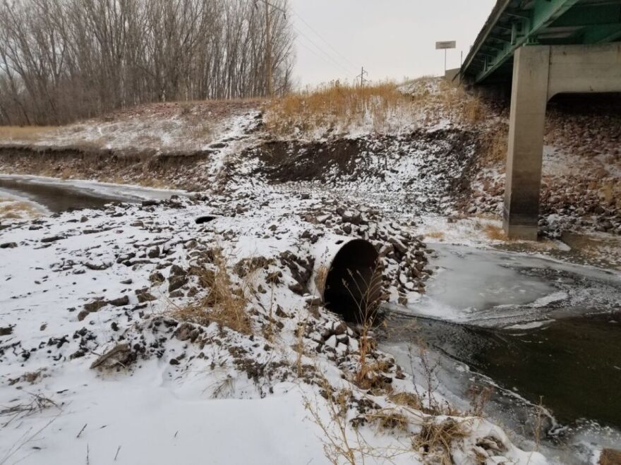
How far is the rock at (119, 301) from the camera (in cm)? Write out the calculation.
Opposite edges: (108, 303), (128, 297)
Actual size ≈ 24.1 cm
Size in pixels = √((128 − 108)² + (303 − 297)²) = 21 px
Focal length ≈ 420 px
Depth = focal length × actual size / size in pixels = 420 × 24.1 / 21 = 482.0 cm
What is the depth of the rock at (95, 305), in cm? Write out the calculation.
Opposite edges: (85, 310), (106, 301)
Actual size ≈ 25.6 cm
Size in pixels = √((106 − 85)² + (310 − 301)²) = 23 px
Depth = focal length × actual size / size in pixels = 420 × 25.6 / 23 = 467.5 cm
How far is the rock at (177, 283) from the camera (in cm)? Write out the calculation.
Opposite edges: (168, 287), (187, 278)
Actual size ≈ 26.9 cm
Size in pixels = √((187 − 168)² + (287 − 278)²) = 21 px
Depth = focal length × actual size / size in pixels = 420 × 26.9 / 21 = 538.0 cm
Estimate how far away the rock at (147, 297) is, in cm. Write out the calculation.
Opposite edges: (137, 300), (156, 296)
Actual size ≈ 21.9 cm
Size in pixels = √((156 − 137)² + (300 − 296)²) = 19 px
Depth = focal length × actual size / size in pixels = 420 × 21.9 / 19 = 484.1 cm
